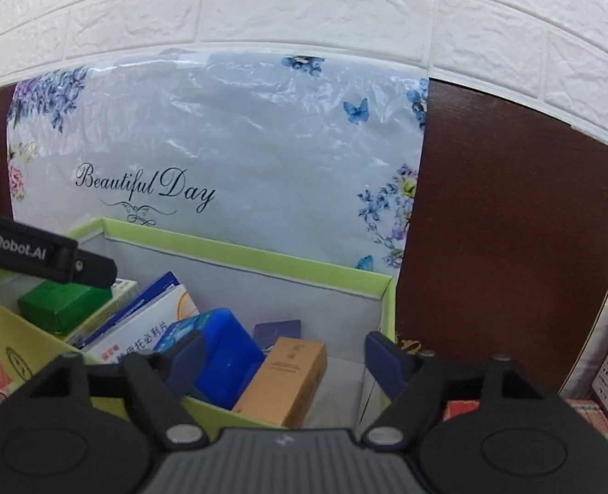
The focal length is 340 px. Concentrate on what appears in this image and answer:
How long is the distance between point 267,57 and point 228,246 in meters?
0.153

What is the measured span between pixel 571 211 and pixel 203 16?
353 mm

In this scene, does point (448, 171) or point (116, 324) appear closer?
point (116, 324)

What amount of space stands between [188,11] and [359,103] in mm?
187

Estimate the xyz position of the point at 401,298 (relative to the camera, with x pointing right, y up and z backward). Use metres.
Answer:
(0.078, -0.041, -0.264)

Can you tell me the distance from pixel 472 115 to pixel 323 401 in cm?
24.2

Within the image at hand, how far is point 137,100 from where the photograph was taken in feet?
0.853

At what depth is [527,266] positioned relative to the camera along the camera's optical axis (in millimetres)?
232

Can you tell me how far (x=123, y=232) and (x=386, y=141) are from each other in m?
0.244

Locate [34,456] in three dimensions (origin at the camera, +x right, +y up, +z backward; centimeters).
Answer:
(-4.6, -3.6, -3.7)

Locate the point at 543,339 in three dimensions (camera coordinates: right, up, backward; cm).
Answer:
(21.6, -8.1, -24.4)

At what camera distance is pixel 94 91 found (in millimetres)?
266

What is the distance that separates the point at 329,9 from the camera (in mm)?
228

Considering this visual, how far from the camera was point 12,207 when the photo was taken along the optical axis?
0.340m

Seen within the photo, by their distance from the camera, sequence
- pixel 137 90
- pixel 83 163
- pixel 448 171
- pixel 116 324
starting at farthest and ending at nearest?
pixel 83 163, pixel 137 90, pixel 448 171, pixel 116 324

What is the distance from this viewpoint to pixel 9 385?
0.580 ft

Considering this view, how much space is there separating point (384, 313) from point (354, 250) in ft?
0.182

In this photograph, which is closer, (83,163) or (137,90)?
(137,90)

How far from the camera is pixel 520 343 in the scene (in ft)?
0.821

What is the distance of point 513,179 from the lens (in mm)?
218

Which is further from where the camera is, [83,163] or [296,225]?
[83,163]

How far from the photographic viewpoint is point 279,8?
23.5cm

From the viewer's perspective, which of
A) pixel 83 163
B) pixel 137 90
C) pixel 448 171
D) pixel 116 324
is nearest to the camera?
pixel 116 324
